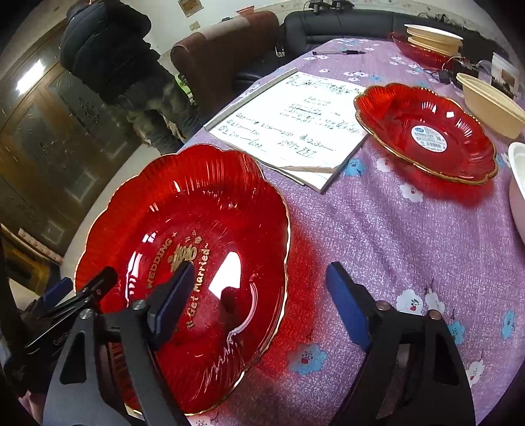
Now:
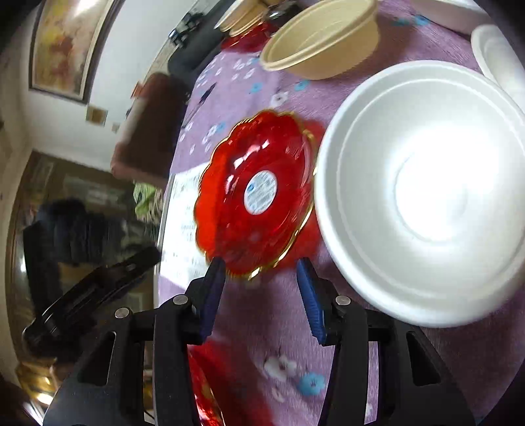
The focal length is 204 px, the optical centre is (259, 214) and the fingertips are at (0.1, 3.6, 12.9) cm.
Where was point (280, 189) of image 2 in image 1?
[450, 149]
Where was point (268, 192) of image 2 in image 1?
[439, 143]
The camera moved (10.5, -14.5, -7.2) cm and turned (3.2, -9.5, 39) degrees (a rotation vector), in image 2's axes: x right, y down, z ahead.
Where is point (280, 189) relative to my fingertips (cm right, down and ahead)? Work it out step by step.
In image 1: (450, 149)
Lens distortion: too large to triangulate
Depth by eye ~ 16.5 cm
Right of the camera = (x - centre x) * depth / focal length = (280 - 259) * 16.5 / 204 = 1.7 cm
Down from the camera = (y - centre y) * depth / focal length = (189 - 214) * 16.5 / 204 = -2.0 cm
Offset = (right, down, depth) - fingertips = (1.7, -2.0, 16.5) - (0.1, 3.6, 12.9) = (1.6, -5.6, 3.6) cm
Between the fingers? no
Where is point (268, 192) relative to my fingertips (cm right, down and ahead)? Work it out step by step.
In image 1: (439, 143)
Lens distortion: too large to triangulate
Depth by eye ~ 17.5 cm
Right of the camera = (x - centre x) * depth / focal length = (268 - 259) * 17.5 / 204 = 0.8 cm
Down from the camera = (y - centre y) * depth / focal length = (192 - 214) * 17.5 / 204 = -1.9 cm
Offset = (right, down, depth) - fingertips = (0.8, -1.9, 17.5) - (0.1, 3.6, 12.9) = (0.7, -5.5, 4.6) cm
Between the fingers? no
